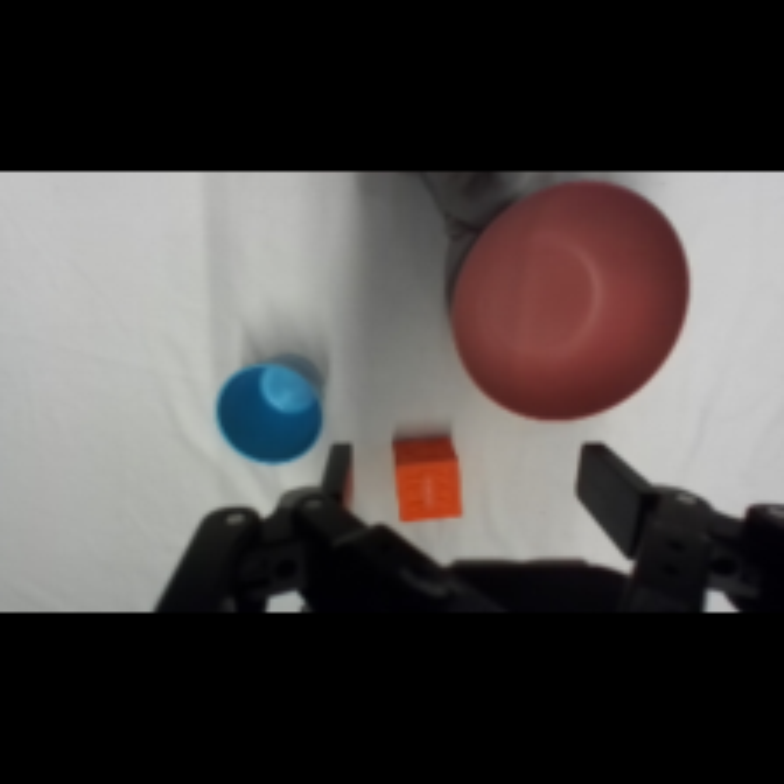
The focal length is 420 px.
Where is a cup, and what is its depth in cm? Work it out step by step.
Location: (267, 414)
Edges: (218, 407), (320, 407)
Size in the image = 320 - 218 = 102 px
Actual size ≈ 8.6 cm
Distance = focal length * actual size / size in the image = 420 * 8.6 / 102 = 35.4 cm
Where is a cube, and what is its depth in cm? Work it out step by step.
Location: (425, 477)
Edges: (427, 435), (427, 519)
Size in the image = 519 - 435 = 84 px
Actual size ≈ 7.6 cm
Distance = focal length * actual size / size in the image = 420 * 7.6 / 84 = 38.0 cm
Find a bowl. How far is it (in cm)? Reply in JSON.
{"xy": [568, 299], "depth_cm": 36.7}
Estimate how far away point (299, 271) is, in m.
0.358
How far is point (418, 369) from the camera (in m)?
0.385
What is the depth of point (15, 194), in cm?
33.7
